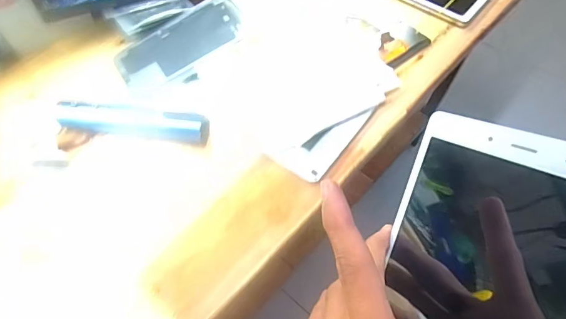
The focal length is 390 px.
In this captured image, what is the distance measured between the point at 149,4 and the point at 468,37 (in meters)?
0.376

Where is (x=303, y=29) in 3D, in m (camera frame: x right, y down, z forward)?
(0.024, -0.154, 0.470)

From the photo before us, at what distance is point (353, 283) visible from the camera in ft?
0.630

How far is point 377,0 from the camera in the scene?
49.6cm

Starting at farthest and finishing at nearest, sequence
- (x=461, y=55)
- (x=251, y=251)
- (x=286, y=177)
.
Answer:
1. (x=461, y=55)
2. (x=286, y=177)
3. (x=251, y=251)

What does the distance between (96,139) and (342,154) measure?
0.249 meters

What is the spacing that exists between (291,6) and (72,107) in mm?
278

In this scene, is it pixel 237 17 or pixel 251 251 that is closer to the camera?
pixel 251 251

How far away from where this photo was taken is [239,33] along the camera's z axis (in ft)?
1.455

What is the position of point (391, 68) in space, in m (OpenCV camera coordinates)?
(0.116, -0.098, 0.434)

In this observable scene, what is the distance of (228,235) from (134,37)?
25.9cm

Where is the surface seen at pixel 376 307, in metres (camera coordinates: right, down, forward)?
(0.044, 0.070, 0.186)

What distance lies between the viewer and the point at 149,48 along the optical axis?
0.437 m

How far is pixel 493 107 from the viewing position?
4.203 feet

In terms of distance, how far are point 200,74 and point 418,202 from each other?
0.454 m

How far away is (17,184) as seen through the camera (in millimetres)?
353

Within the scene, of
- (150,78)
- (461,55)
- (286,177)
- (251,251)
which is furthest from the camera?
(461,55)

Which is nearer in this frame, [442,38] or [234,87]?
[234,87]

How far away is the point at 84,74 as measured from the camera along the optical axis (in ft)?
1.435

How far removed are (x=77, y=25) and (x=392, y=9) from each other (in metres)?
0.383

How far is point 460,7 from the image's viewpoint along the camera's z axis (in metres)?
0.493

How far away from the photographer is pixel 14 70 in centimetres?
42.2
